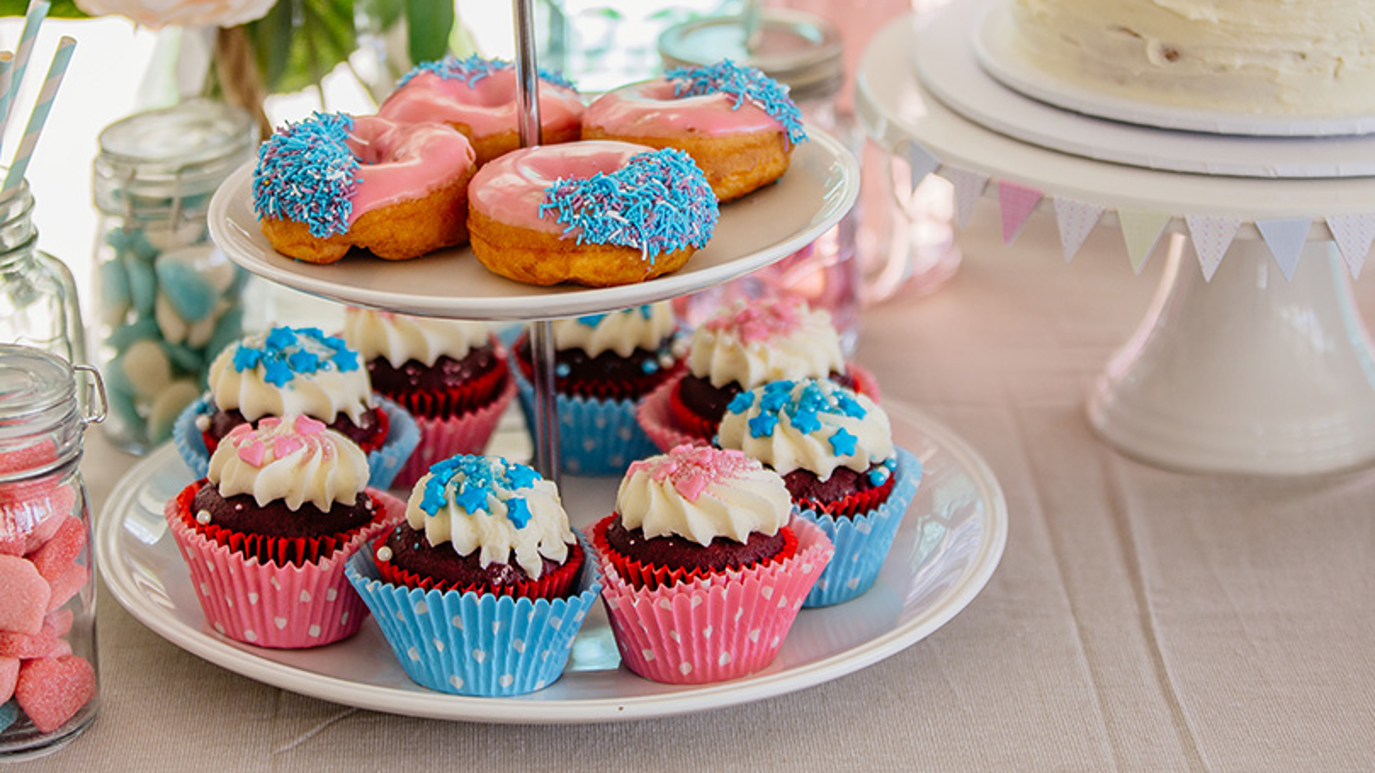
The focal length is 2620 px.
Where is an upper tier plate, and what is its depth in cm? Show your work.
Location: (509, 299)
Endpoints: (238, 264), (840, 218)
Size in pixels = sqrt((840 - 238)**2 + (264 - 218)**2) = 604 px
True size ~ 17.2 cm
Depth = focal length * true size / size in pixels = 2620 * 17.2 / 604 = 74.6 cm
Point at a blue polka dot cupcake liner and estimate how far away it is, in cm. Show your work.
Location: (478, 629)
Endpoints: (376, 622), (573, 636)
Size in pixels = sqrt((573 - 376)**2 + (636 - 622)**2) = 197 px
True size ~ 5.8 cm
Depth = focal length * true size / size in pixels = 2620 * 5.8 / 197 = 77.1 cm
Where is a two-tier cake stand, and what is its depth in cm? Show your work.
Location: (594, 670)
Endpoints: (118, 486), (981, 459)
Size in pixels = sqrt((981 - 118)**2 + (486 - 459)**2) = 863 px
True size ~ 26.2 cm
Depth = focal length * true size / size in pixels = 2620 * 26.2 / 863 = 79.5 cm
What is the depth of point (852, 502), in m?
0.82
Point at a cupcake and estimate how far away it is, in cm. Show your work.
Location: (478, 578)
Endpoints: (475, 456), (485, 694)
Size in pixels = sqrt((485 - 475)**2 + (694 - 456)**2) = 238 px
True size ~ 7.0 cm
Depth = focal length * true size / size in pixels = 2620 * 7.0 / 238 = 77.1 cm
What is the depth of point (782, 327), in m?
0.89
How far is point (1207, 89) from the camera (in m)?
0.85
